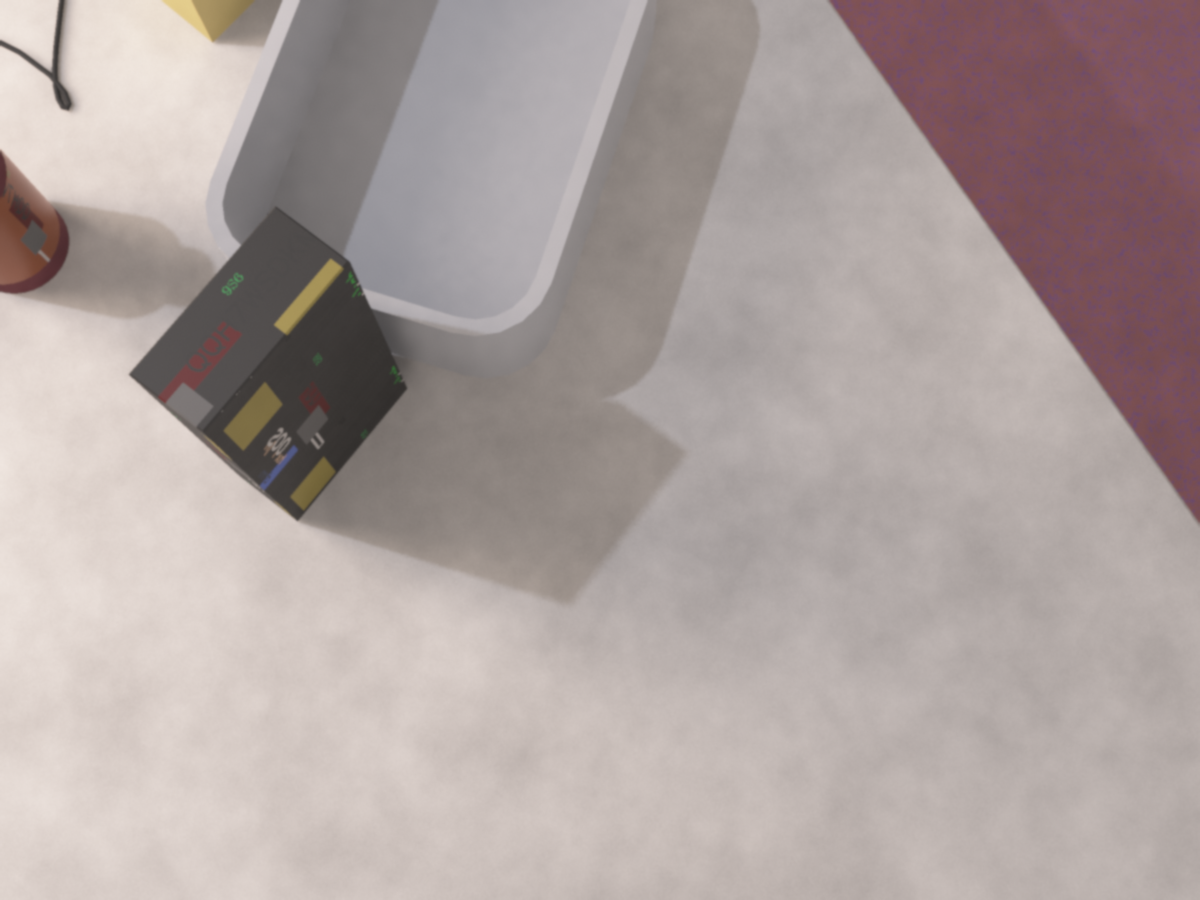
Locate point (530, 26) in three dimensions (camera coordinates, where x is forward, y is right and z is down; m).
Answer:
(0.803, -0.037, -0.227)

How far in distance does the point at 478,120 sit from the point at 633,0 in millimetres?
110

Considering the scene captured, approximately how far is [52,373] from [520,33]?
30.2cm

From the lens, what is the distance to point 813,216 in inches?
30.81

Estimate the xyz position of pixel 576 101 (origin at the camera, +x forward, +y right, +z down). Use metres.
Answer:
(0.794, -0.012, -0.184)

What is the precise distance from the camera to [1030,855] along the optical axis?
27.93 inches

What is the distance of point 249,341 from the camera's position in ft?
1.877

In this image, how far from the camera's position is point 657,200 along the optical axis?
2.573 ft

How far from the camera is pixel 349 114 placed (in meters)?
0.791

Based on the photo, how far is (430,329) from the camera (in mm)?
699

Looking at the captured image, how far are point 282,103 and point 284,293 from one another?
211 mm

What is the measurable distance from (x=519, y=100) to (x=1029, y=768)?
16.77 inches

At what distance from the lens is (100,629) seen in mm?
732

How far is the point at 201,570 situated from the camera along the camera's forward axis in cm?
73.9

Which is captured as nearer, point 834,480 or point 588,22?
point 834,480

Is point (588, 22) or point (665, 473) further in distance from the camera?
point (588, 22)

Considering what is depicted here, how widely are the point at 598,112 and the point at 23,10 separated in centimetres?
33.1

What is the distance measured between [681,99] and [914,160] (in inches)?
5.01

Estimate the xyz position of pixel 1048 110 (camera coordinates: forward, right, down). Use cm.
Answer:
(180.1, 53.9, -40.8)

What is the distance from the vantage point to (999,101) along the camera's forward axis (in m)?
1.803
